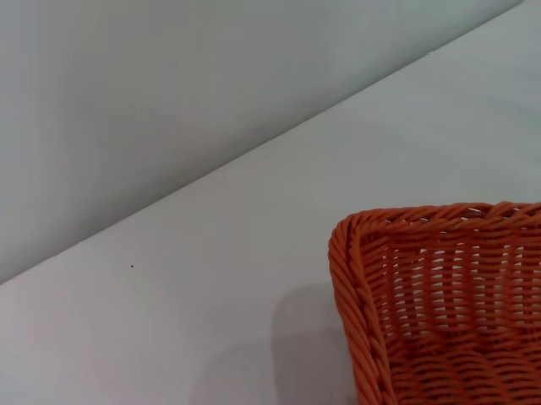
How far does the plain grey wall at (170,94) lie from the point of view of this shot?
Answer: About 39.8 centimeters.
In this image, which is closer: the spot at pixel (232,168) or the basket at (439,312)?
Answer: The basket at (439,312), I think.
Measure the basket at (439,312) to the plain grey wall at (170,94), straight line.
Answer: I'd say 25.2 centimeters.
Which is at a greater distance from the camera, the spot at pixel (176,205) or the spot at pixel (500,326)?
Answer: The more distant is the spot at pixel (176,205).
